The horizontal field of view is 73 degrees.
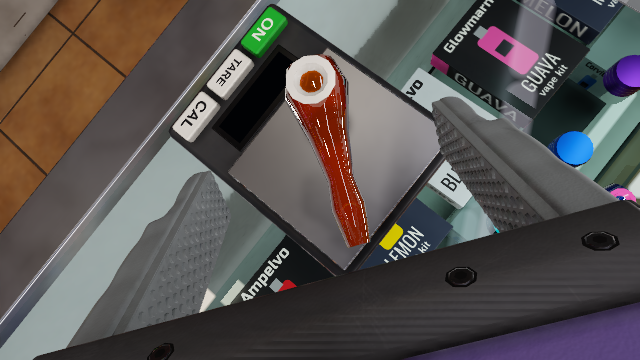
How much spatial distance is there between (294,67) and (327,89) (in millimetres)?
21

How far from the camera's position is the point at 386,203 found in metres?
0.240

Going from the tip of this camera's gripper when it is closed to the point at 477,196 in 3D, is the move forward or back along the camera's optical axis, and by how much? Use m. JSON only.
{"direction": "back", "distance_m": 0.046}

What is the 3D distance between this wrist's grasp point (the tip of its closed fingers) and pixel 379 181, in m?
0.065

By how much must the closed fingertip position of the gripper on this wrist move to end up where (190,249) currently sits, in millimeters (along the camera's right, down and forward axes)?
(-45, 31, -41)

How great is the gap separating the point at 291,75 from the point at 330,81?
0.020 m

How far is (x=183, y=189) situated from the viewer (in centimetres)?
17.3

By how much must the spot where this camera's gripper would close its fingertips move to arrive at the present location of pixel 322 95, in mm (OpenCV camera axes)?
(-1, -34, 31)

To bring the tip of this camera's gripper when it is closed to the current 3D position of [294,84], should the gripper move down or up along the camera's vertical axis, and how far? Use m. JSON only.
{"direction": "up", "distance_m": 0.041}

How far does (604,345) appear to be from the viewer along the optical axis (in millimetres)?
49

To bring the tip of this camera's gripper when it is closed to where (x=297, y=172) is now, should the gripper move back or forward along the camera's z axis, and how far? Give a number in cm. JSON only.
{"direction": "forward", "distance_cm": 6.6}

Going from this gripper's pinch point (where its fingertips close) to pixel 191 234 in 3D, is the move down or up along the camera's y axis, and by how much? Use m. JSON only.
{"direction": "down", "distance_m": 0.026}

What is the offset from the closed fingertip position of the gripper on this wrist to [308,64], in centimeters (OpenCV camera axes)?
(-0.8, -5.1, 3.5)

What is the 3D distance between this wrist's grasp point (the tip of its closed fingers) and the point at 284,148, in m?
0.074

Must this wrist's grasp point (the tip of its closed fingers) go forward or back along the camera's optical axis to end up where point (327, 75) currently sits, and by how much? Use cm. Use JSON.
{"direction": "forward", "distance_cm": 3.2}

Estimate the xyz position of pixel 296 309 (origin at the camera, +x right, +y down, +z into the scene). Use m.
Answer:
(-0.004, 0.021, 0.072)

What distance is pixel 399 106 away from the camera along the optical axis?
0.247 metres

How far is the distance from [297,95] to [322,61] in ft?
0.070

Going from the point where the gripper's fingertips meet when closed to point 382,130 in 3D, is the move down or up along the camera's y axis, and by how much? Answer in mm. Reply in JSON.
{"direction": "up", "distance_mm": 20}

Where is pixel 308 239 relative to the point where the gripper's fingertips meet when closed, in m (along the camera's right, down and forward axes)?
(-0.009, 0.041, 0.059)
